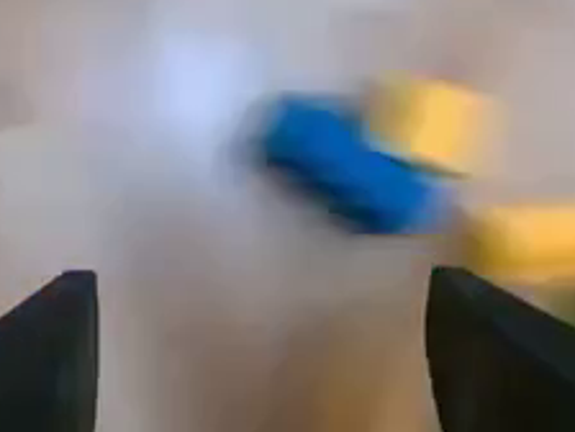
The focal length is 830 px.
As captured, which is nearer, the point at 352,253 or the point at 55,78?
the point at 55,78

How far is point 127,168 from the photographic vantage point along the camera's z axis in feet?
0.990

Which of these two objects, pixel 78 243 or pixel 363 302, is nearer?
pixel 78 243

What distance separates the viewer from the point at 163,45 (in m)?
0.307

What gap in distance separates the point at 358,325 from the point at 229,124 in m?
0.090

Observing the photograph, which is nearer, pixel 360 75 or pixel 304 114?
pixel 304 114

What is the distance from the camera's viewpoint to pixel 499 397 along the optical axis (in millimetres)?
89

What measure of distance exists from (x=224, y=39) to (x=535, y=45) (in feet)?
0.436

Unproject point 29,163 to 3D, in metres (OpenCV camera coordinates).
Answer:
(-0.092, -0.019, 0.290)

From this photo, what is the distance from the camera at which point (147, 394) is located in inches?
11.91

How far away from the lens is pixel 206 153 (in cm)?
31.2

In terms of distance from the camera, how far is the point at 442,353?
10.3 centimetres

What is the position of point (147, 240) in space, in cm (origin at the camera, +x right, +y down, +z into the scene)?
(-5.2, 0.9, 30.4)

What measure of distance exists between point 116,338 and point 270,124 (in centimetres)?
9.7

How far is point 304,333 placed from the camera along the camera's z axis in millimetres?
323

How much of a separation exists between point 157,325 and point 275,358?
0.047 meters

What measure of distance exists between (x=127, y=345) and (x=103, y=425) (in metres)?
0.029

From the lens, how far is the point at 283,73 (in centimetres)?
32.3

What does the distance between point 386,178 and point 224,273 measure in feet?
0.224

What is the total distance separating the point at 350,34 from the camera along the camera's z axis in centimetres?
33.2

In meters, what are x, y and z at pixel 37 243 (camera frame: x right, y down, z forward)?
(-0.089, 0.010, 0.291)
